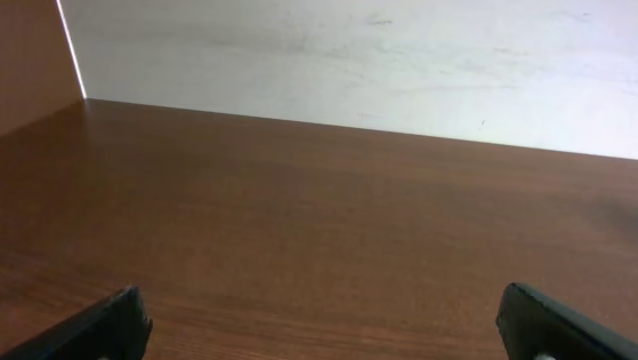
Q1. I'm trying to tell which is farther from the camera, the point at x=611, y=106 or the point at x=252, y=284.
A1. point at x=611, y=106

Q2. Estimate depth: the point at x=289, y=213. Report lengths in meters. A rough figure will do. Number only.
A2. 0.41

Q3. Next: the point at x=366, y=85 or the point at x=199, y=322, which is closer to the camera?
A3. point at x=199, y=322

Q4. What distance separates the point at x=557, y=61 from the camera? Report lengths in meters. A rough figure will do. Number only.
A4. 0.52

